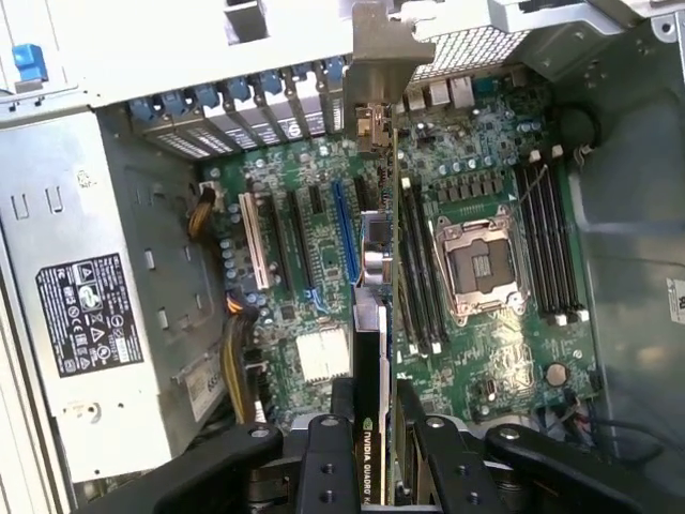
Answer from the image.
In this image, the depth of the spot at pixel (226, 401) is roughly 0.351 m.
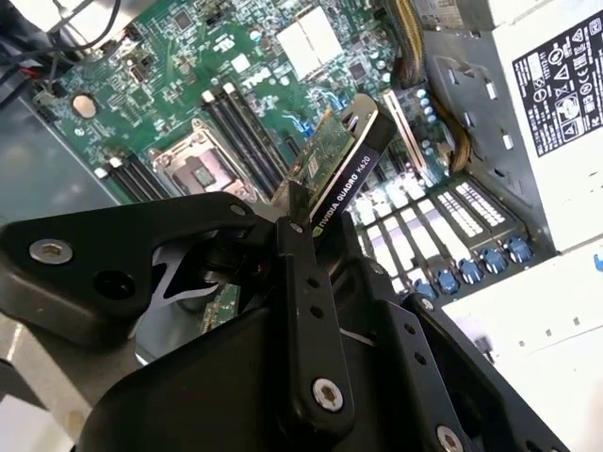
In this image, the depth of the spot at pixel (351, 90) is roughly 0.348 m.
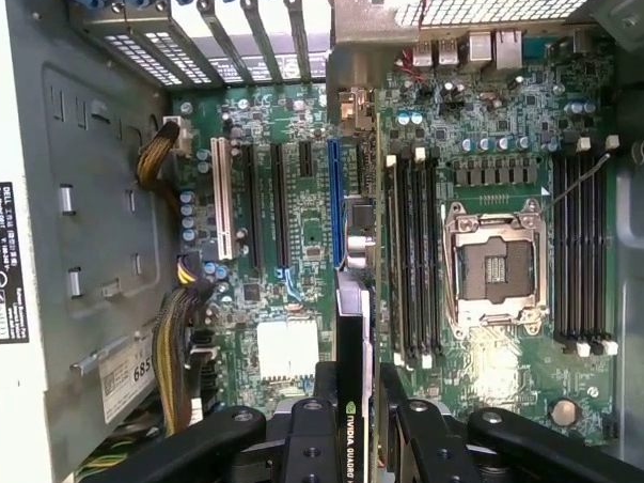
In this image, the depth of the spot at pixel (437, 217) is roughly 0.310 m.
